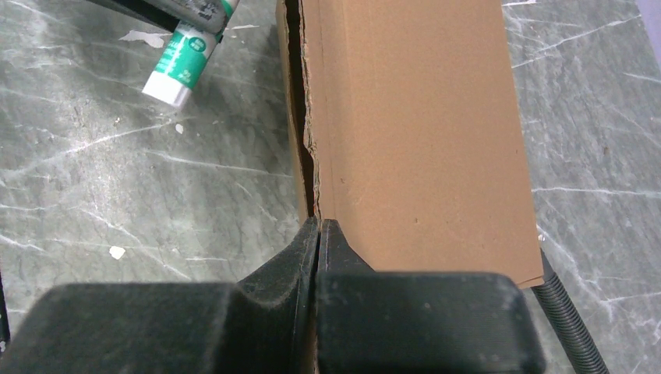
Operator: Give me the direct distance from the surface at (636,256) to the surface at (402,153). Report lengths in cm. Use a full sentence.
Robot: The Euclidean distance from the surface at (636,256) to the surface at (402,153) measures 35.4cm.
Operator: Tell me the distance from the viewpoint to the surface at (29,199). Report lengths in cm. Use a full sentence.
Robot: The surface at (29,199) has a depth from the camera of 24.6cm.
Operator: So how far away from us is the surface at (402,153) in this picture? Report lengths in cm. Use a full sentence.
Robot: The range from the camera to the surface at (402,153) is 20.0cm.
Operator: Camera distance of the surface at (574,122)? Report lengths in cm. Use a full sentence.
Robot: The surface at (574,122) has a depth from the camera of 38.0cm.
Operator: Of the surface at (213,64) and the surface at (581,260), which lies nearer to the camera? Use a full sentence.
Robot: For the surface at (213,64) versus the surface at (581,260), closer to the camera is the surface at (213,64).
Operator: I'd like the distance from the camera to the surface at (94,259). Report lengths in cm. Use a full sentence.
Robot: Measured from the camera, the surface at (94,259) is 25.0cm away.
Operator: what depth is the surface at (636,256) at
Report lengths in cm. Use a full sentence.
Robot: From where the picture was taken, the surface at (636,256) is about 37.1cm away.
